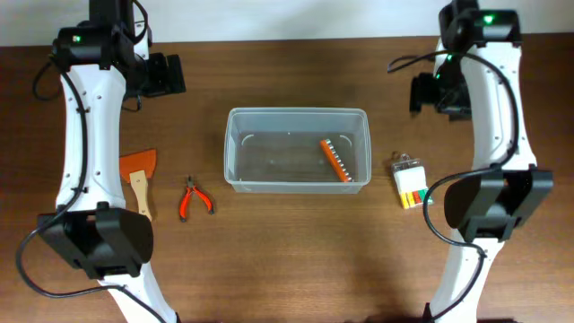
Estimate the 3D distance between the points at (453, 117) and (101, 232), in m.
0.653
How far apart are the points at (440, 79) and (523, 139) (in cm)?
20.9
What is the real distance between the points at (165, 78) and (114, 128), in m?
0.203
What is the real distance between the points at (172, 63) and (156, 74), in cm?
4.3
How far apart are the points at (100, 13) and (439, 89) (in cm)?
54.5
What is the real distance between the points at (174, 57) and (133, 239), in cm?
35.6
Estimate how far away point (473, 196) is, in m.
0.517
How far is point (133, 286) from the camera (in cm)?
55.6
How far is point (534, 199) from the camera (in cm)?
51.6
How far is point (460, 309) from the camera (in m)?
0.644
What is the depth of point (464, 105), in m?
0.721
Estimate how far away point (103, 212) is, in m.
0.455
